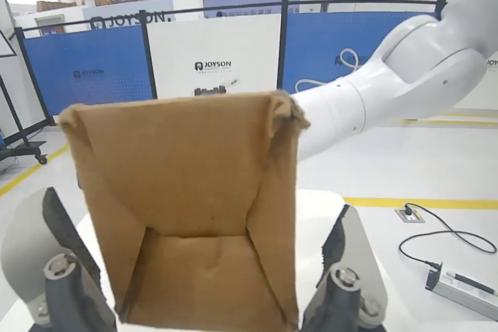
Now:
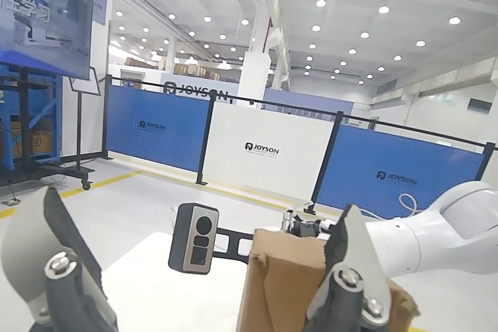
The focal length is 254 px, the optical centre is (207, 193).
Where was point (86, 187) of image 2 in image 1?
[43, 161]
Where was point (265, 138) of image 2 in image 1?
[214, 51]
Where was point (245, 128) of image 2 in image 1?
[190, 46]
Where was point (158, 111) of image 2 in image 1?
[91, 54]
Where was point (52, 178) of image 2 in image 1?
[2, 163]
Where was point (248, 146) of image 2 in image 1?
[198, 66]
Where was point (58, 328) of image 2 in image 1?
on the gripper
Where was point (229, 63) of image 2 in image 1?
out of view
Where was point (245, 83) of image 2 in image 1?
out of view
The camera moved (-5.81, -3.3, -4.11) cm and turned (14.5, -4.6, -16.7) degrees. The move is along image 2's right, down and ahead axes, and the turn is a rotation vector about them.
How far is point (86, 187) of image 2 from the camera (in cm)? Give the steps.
In image 1: (43, 161)
Lens distortion: small
With the camera's turn undone = (43, 161) rotated by (-14.5, 4.6, 16.7) degrees = (79, 185)
Disparity in x = 79 - 86 = -7 px, too small to triangulate
Depth ≈ 248.7 cm
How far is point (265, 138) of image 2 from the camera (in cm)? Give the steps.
In image 1: (214, 51)
Lens distortion: small
With the camera's turn undone = (214, 51) rotated by (-14.5, 4.6, 16.7) degrees = (261, 134)
Disparity in x = 261 - 265 = -4 px, too small to triangulate
Depth ≈ 285.3 cm
